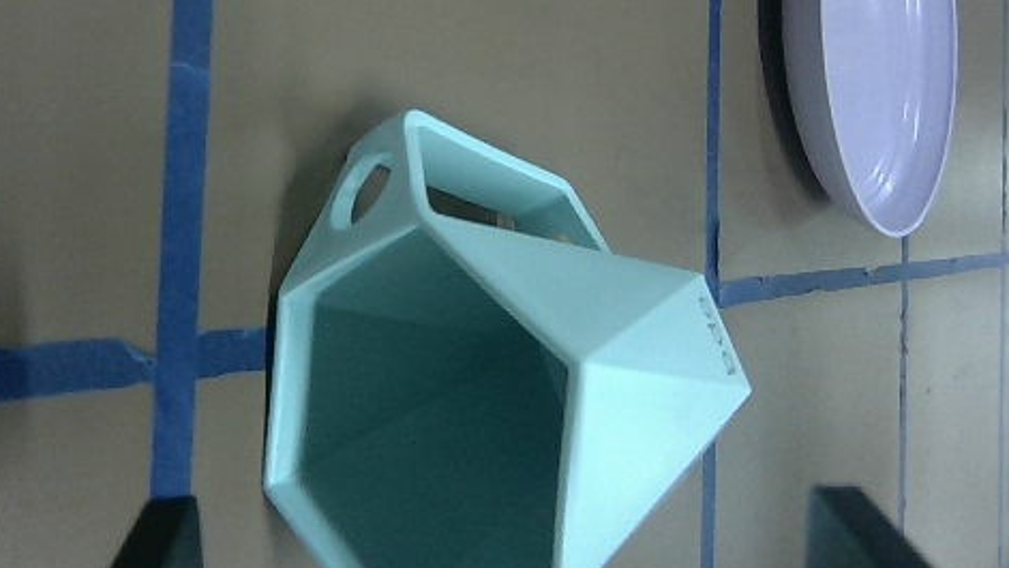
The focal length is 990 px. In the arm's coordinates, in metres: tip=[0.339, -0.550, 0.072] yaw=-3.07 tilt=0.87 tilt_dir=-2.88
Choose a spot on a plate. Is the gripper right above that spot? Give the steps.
Plate: pixel (870, 18)
Going straight down, the gripper lands at: (216, 442)
Error right in the image: about 0.398 m
Error up in the image: about 0.135 m
Image right, in the arm's axes = (cos(yaw), sin(yaw)) = (cos(-3.07), sin(-3.07)) = (-0.997, -0.072)
Image up, in the arm's axes = (-sin(yaw), cos(yaw)) = (0.072, -0.997)
Move = error right * image right + error up * image up = 0.398 * (-0.997, -0.072) + 0.135 * (0.072, -0.997) = (-0.387, -0.163) m
New position = tip + move = (0.339, -0.550) + (-0.387, -0.163) = (-0.048, -0.713) m
Distance to move = sqrt((-0.387)^2 + (-0.163)^2) = 0.420 m
Lined up (within 0.02 m)? 0.420 >= 0.02, so no
